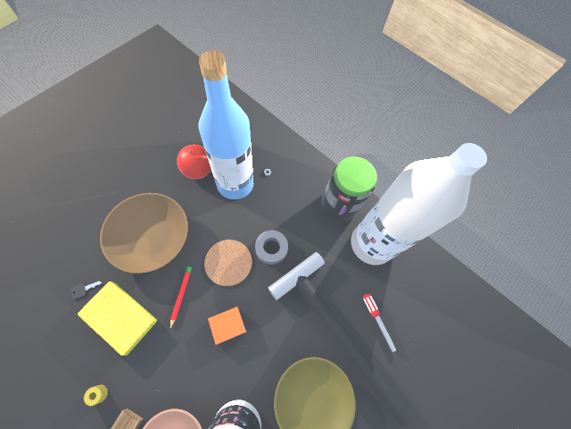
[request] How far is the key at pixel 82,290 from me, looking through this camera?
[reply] It's 53.1 centimeters away.
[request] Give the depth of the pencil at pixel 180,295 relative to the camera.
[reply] Its depth is about 53.3 centimeters.
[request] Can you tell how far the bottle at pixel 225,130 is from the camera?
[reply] 42.9 centimeters, roughly.
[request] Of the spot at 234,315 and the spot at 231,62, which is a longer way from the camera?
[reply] My answer is the spot at 231,62.
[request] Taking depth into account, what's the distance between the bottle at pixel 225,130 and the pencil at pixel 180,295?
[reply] I'd say 29.5 centimeters.
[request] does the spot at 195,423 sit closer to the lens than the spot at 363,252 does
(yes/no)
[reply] Yes
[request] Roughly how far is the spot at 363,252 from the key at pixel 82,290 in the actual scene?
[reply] 49.9 centimeters
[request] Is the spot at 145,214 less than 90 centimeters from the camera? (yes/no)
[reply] Yes
